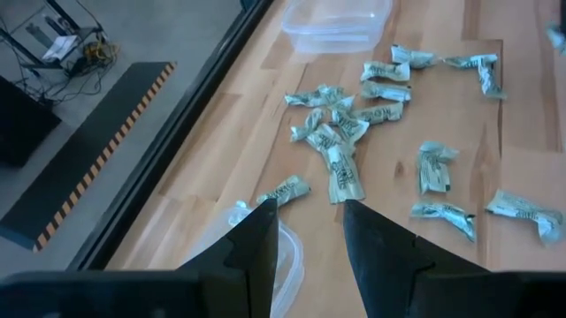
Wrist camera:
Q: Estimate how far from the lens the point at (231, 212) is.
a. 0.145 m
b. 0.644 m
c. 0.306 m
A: c
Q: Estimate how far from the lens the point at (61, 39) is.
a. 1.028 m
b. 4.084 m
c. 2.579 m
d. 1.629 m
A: c
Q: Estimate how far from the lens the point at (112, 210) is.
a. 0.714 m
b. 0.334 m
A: b
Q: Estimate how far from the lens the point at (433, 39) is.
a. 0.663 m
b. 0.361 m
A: b
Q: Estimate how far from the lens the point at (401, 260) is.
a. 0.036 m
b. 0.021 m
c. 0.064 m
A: c
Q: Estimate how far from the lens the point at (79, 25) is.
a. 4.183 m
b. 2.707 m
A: b
